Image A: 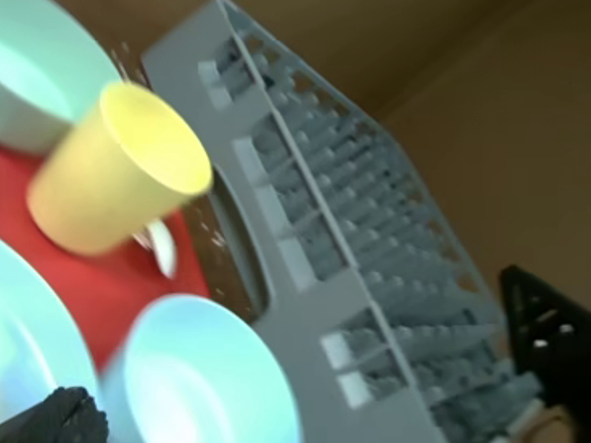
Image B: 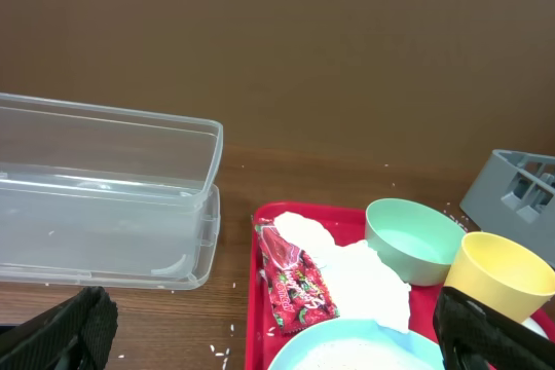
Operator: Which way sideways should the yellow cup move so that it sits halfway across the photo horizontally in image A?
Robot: right
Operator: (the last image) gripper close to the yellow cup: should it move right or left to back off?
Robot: left
